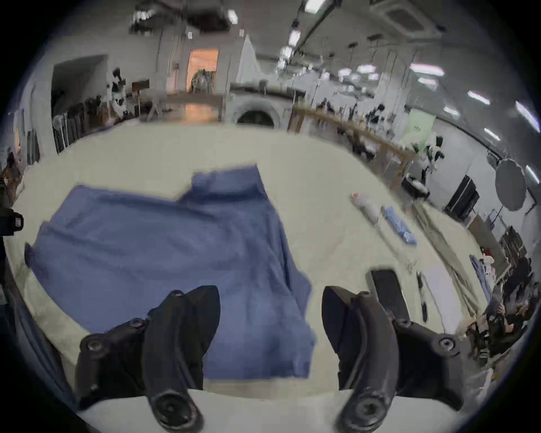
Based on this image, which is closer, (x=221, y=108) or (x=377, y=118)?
(x=221, y=108)

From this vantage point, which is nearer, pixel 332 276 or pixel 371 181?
pixel 332 276

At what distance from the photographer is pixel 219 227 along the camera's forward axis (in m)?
0.283

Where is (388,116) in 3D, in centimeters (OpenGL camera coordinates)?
(446.2, 379.7, -418.9)

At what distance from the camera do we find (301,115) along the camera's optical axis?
1.313m

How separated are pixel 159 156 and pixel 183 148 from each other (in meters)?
0.100

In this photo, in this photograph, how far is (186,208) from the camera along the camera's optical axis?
0.296 meters

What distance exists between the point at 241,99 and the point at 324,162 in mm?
1046

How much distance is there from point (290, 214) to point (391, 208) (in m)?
0.423

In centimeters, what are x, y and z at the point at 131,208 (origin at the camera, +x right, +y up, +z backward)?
(-30.5, 1.8, -26.5)

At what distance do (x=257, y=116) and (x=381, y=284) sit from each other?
152.4cm

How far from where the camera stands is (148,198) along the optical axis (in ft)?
0.955

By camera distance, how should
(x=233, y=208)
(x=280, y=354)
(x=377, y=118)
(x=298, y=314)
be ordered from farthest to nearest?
1. (x=377, y=118)
2. (x=233, y=208)
3. (x=298, y=314)
4. (x=280, y=354)

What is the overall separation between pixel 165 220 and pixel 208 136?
540 mm

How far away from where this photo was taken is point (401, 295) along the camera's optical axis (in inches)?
8.79

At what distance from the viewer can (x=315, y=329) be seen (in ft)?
0.601

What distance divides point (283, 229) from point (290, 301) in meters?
0.132

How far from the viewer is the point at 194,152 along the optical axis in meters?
0.494

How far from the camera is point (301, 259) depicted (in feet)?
0.886

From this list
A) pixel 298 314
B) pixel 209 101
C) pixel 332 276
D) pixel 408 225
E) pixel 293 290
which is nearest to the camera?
pixel 298 314

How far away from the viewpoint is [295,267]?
0.819ft

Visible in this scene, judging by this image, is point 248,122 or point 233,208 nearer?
point 233,208

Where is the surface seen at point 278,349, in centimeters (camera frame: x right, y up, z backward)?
(1.0, -16.7, -15.7)
